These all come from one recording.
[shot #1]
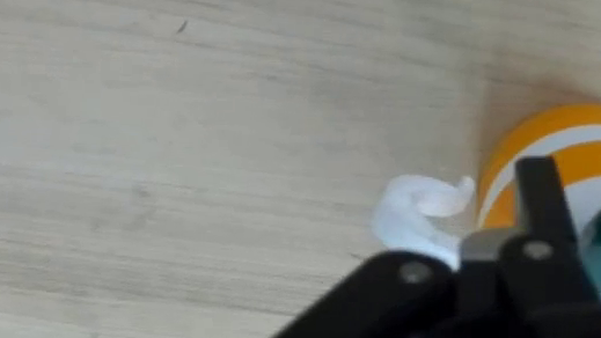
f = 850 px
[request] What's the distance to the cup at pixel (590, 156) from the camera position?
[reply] Looking through the camera, the cup at pixel (590, 156) is about 209 mm away.
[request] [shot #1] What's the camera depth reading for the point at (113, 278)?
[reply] The depth of the point at (113, 278) is 295 mm.
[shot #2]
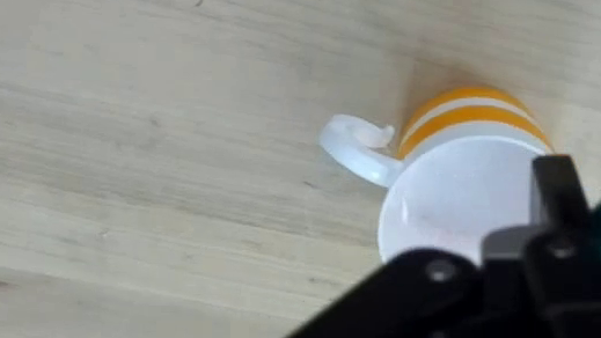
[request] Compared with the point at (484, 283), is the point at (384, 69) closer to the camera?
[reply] no
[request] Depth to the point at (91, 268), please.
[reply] The photo places the point at (91, 268) at a depth of 411 mm.
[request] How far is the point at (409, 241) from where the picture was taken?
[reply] The point at (409, 241) is at a depth of 301 mm.
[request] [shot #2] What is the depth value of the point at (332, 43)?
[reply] In camera coordinates, the point at (332, 43) has a depth of 359 mm.
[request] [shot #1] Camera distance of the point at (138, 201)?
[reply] Relative to the camera, the point at (138, 201) sits at a depth of 283 mm.
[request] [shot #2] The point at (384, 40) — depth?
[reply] The distance between the camera and the point at (384, 40) comes out to 356 mm.
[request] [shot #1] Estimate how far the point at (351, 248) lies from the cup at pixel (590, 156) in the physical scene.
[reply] The Euclidean distance from the cup at pixel (590, 156) to the point at (351, 248) measures 95 mm.
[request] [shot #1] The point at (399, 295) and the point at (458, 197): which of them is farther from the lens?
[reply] As for the point at (399, 295) and the point at (458, 197), the farther away is the point at (458, 197).
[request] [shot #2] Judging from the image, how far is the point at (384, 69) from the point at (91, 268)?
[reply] The estimated distance from the point at (91, 268) to the point at (384, 69) is 161 mm.
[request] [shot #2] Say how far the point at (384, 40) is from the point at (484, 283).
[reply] Straight-line distance, the point at (384, 40) to the point at (484, 283): 242 mm.
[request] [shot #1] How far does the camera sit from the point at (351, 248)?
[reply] The camera is separated from the point at (351, 248) by 279 mm.
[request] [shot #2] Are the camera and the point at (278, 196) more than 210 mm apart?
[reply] yes
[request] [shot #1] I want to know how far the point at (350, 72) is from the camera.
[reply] The distance from the camera to the point at (350, 72) is 256 mm.
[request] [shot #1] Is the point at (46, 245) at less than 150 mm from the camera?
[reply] no
